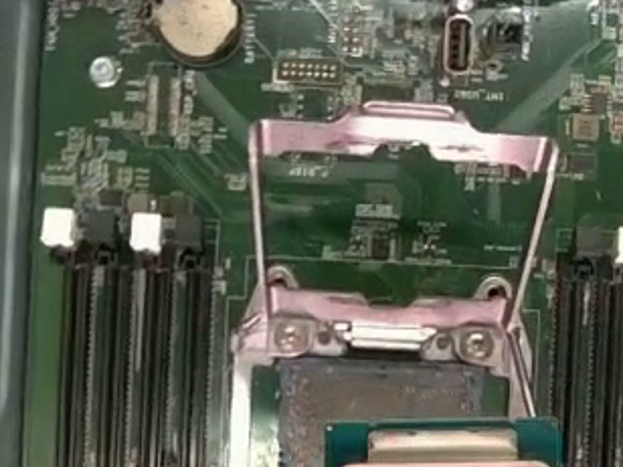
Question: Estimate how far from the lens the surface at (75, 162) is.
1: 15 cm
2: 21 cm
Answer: 2

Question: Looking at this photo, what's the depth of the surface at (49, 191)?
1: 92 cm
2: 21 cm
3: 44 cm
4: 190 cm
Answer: 2

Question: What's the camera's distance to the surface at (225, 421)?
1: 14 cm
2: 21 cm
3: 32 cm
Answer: 2

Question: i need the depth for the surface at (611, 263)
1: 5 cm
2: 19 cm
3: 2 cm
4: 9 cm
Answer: 2

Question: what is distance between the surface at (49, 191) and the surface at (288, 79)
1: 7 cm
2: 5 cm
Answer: 1

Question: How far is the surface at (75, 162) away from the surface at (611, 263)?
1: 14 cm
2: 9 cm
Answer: 1

